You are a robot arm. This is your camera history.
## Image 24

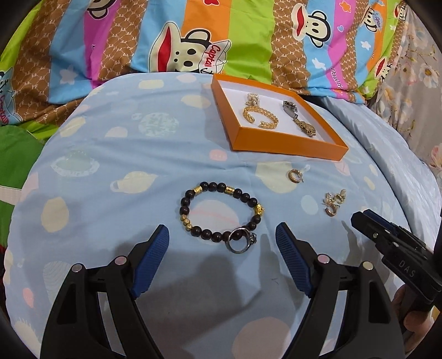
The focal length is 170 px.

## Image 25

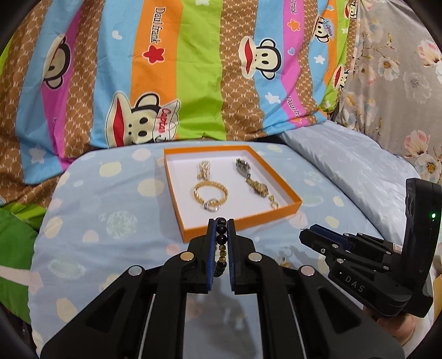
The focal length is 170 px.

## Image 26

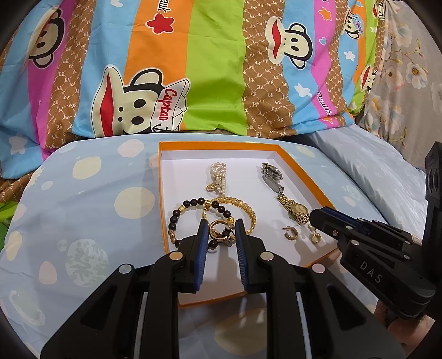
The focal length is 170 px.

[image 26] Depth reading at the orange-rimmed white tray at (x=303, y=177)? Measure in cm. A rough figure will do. ~24 centimetres.
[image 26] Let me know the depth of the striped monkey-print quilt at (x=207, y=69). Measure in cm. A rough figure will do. ~32 centimetres.
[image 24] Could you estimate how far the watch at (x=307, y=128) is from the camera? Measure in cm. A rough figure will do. ~27 centimetres.
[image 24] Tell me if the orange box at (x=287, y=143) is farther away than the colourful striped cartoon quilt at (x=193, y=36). Nope.
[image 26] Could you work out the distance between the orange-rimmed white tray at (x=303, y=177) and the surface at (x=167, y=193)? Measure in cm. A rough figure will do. ~20 centimetres.
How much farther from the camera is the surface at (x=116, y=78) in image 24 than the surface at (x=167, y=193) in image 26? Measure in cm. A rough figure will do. 9 centimetres.
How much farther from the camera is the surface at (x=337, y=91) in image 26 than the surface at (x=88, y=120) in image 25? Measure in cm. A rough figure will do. 16 centimetres.
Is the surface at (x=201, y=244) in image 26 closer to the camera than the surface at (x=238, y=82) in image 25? Yep.
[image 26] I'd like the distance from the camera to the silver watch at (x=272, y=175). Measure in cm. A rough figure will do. ~25 centimetres.
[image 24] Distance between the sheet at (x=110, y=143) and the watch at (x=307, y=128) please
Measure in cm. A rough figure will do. ~30 centimetres.
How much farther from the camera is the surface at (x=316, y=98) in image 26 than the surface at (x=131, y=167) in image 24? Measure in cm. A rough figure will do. 32 centimetres.
